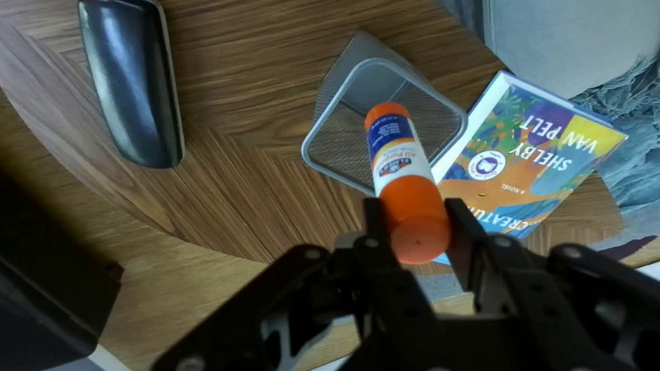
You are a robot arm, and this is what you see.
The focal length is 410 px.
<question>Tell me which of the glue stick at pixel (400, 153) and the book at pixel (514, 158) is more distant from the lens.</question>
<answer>the book</answer>
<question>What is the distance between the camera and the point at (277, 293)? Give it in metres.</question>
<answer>0.102 m</answer>
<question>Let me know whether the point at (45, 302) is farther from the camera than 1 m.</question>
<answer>yes</answer>
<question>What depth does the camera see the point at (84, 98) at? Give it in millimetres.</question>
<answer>380 mm</answer>
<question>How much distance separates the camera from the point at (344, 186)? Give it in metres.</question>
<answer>0.468 m</answer>
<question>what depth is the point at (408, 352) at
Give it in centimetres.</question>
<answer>7.4 cm</answer>
